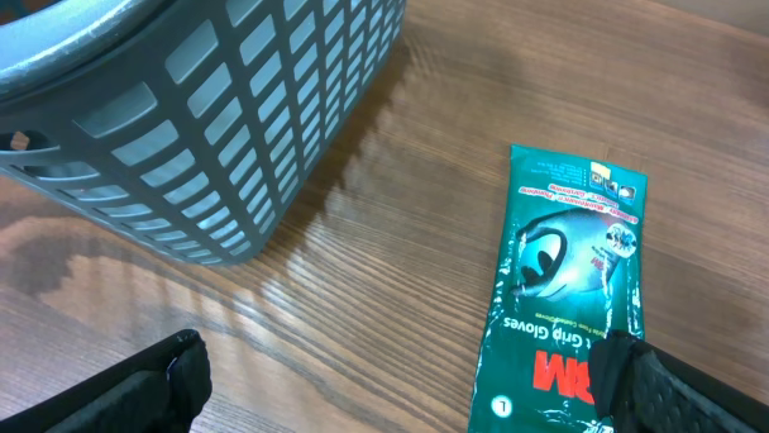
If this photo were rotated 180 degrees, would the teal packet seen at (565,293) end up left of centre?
yes
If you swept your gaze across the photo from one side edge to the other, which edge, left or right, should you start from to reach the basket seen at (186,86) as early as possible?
left
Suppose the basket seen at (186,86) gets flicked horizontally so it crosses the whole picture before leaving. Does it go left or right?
right
